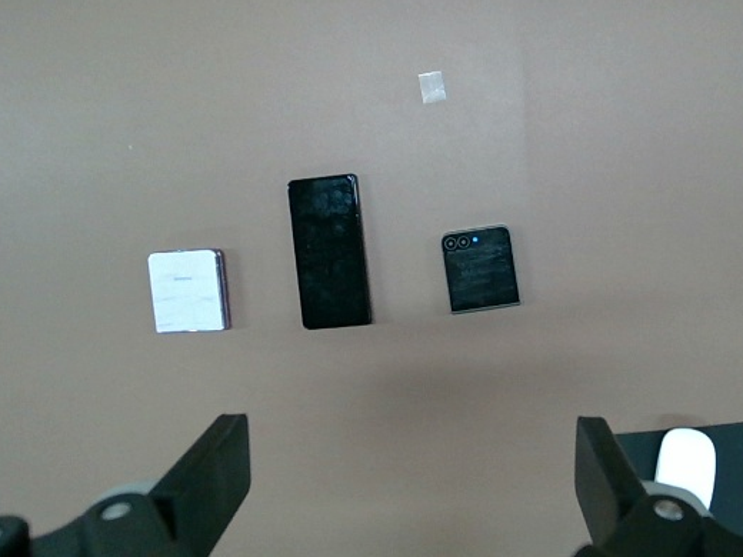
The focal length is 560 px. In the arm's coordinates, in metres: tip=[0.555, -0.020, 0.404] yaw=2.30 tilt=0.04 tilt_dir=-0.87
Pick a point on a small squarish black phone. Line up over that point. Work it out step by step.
Small squarish black phone: pixel (477, 253)
Going straight down, the gripper lands at: (455, 246)
Offset right in the picture ≈ 0.023 m
Offset up in the picture ≈ -0.007 m
Picture right, in the arm's axes = (cos(yaw), sin(yaw)) = (cos(2.30), sin(2.30)) = (-0.666, 0.746)
Picture up, in the arm's axes = (-sin(yaw), cos(yaw)) = (-0.746, -0.666)
Move = offset right × picture right + offset up × picture up = 0.023 × (-0.666, 0.746) + (-0.007) × (-0.746, -0.666) = (-0.010, 0.022) m
New position = tip + move = (0.555, -0.020) + (-0.010, 0.022) = (0.545, 0.002) m
Length of the move = √((-0.010)² + 0.022²) = 0.024 m
Lined up before the move (within 0.02 m)? 0.024 ≥ 0.02, so no
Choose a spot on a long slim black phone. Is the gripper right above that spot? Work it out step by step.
Long slim black phone: pixel (325, 210)
Going straight down, the gripper lands at: (455, 246)
Offset right in the picture ≈ -0.133 m
Offset up in the picture ≈ 0.040 m
Picture right, in the arm's axes = (cos(yaw), sin(yaw)) = (cos(2.30), sin(2.30)) = (-0.666, 0.746)
Picture up, in the arm's axes = (-sin(yaw), cos(yaw)) = (-0.746, -0.666)
Move = offset right × picture right + offset up × picture up = -0.133 × (-0.666, 0.746) + 0.040 × (-0.746, -0.666) = (0.059, -0.126) m
New position = tip + move = (0.555, -0.020) + (0.059, -0.126) = (0.614, -0.146) m
Length of the move = √(0.059² + (-0.126)²) = 0.139 m
Lined up (within 0.02 m)? 0.139 ≥ 0.02, so no
